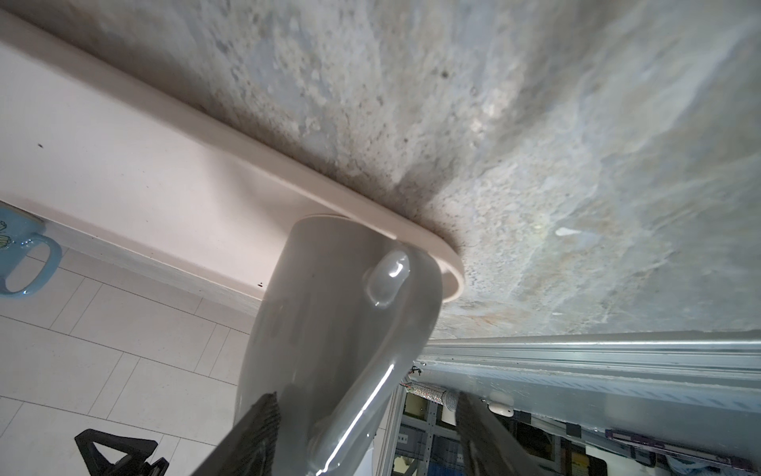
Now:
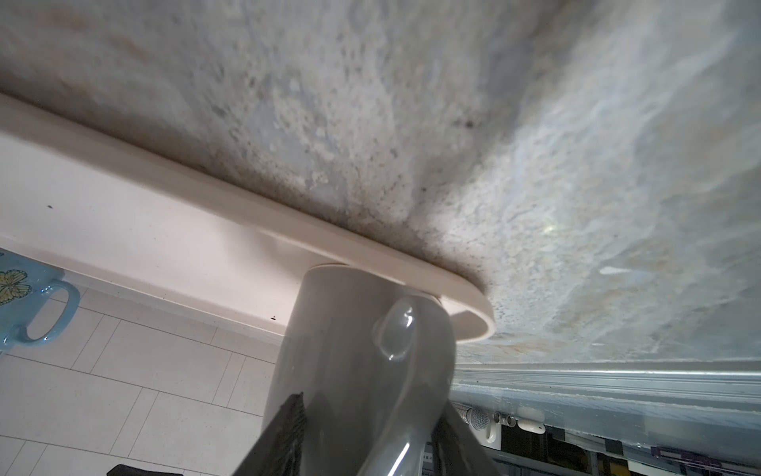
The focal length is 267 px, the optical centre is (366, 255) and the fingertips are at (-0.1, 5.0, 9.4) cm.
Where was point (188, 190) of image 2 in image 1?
[189, 123]
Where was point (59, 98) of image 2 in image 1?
[66, 21]
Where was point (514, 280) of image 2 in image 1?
[484, 241]
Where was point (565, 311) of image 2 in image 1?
[528, 276]
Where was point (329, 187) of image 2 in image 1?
[321, 134]
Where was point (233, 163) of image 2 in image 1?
[232, 104]
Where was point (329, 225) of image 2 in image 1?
[320, 174]
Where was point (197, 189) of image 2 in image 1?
[198, 124]
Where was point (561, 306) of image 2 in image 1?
[524, 271]
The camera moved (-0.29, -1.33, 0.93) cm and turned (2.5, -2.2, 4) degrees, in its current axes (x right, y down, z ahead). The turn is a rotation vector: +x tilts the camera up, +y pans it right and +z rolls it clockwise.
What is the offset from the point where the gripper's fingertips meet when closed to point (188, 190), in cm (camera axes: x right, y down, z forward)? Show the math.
Match in image 1: (189, 123)
Lens distortion: small, but non-square pixels can throw off triangulation
Estimated depth ≈ 7.8 cm
Right of the camera = (x - centre x) * depth / focal length = (188 - 366) * 7.8 / 267 = -5.2 cm
Down from the camera = (y - centre y) * depth / focal length = (190 - 255) * 7.8 / 267 = -1.9 cm
Offset = (right, down, depth) - fingertips = (-5.2, -1.9, 7.8) - (-0.1, 5.0, 9.4) = (-5.1, -6.9, -1.6) cm
If I closed now, would that point be between the fingertips? no
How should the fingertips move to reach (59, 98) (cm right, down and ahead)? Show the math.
Match in image 1: (66, 21)
Lens distortion: small, but non-square pixels can throw off triangulation
Estimated depth ≈ 7.6 cm
Right of the camera ≈ -8.7 cm
Down from the camera ≈ -4.2 cm
Offset = (right, down, depth) - fingertips = (-8.7, -4.2, 7.6) - (-0.1, 5.0, 9.4) = (-8.6, -9.2, -1.8) cm
If I closed now, would that point be between the fingertips? no
